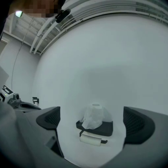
**farther from camera: the spot at pixel (59, 52) than the spot at pixel (76, 92)? True or false?**
true

**what's the gap in depth from the spot at pixel (131, 72) to the spot at pixel (84, 76)
Tell me briefly.**
Just about 5.4 inches.

**Need depth of the spot at pixel (56, 83) from the camera. Tell me briefly.**
The camera is 19.0 inches from the spot at pixel (56, 83).

**Quick one: the spot at pixel (70, 80) nearer the lens than the spot at pixel (80, 114)? True or false?**
false

**Find the real distance, not the image one, between the spot at pixel (84, 76) and the spot at pixel (70, 80). Tell me briefly.**
Roughly 5.1 inches.

